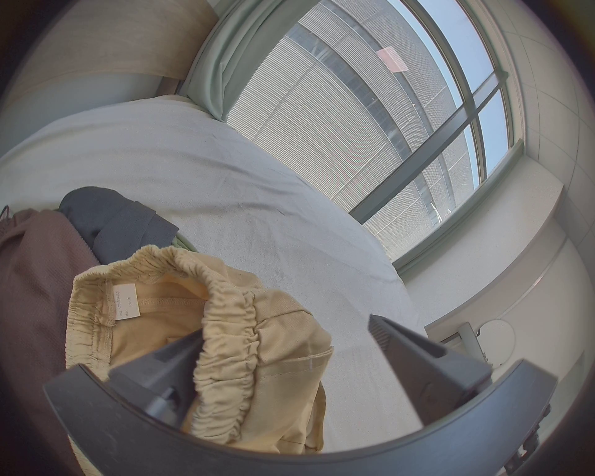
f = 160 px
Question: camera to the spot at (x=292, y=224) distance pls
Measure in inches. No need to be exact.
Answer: 19

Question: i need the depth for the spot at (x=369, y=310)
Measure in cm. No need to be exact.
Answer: 46

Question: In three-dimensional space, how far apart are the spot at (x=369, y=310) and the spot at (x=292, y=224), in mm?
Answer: 362

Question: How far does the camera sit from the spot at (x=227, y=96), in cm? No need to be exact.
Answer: 63

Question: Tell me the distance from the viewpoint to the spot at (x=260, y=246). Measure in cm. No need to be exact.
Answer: 31

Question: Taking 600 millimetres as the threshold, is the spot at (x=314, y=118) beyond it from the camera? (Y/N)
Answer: Y

